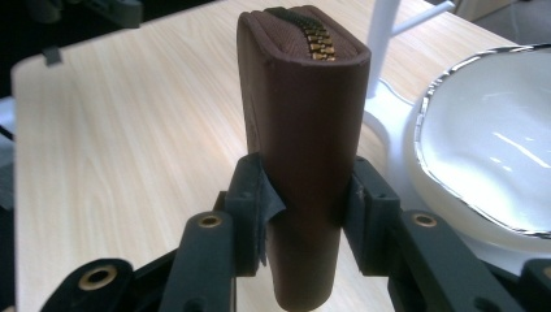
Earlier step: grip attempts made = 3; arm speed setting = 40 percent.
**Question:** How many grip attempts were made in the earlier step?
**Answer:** 3 attempts

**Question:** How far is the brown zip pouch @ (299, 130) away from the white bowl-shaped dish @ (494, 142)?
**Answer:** They're about 22.9 centimeters apart.

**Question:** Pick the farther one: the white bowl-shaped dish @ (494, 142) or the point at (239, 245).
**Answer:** The white bowl-shaped dish @ (494, 142), it's more distant.

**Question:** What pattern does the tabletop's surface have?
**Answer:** The tabletop has a light wood-grain pattern.

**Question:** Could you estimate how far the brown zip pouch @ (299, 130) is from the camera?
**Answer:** About 7.3 centimeters.

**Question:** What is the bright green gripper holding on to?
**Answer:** The gripper is black, not green; it holds a brown zippered case.

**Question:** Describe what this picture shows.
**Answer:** A black gripper holds a brown zippered case upright over a pale wooden table, with a shiny-rimmed white dish and a white stand nearby.

